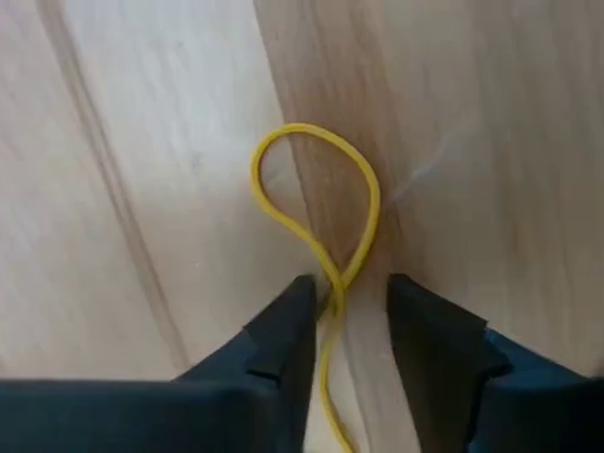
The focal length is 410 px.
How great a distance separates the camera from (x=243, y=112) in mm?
85

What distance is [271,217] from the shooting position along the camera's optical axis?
3.58 inches

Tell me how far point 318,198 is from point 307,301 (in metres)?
0.022

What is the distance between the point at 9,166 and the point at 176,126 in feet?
0.125

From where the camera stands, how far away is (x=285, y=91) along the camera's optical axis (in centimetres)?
8.3

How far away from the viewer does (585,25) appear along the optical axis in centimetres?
7.8

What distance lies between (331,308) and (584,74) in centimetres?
7.3

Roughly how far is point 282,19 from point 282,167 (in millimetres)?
29

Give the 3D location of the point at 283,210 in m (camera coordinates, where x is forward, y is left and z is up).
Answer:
(0.090, 0.004, 0.003)

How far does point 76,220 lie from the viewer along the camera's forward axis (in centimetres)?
9.2

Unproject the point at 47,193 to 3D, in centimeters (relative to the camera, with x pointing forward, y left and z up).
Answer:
(9.1, 5.6, 0.7)

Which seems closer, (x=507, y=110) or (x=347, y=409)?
(x=507, y=110)

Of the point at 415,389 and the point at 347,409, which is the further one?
the point at 347,409

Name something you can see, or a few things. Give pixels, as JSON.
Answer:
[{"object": "yellow rubber band", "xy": [322, 200]}]

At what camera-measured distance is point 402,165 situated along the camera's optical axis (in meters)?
0.087

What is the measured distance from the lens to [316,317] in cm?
9.6

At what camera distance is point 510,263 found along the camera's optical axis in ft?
0.303
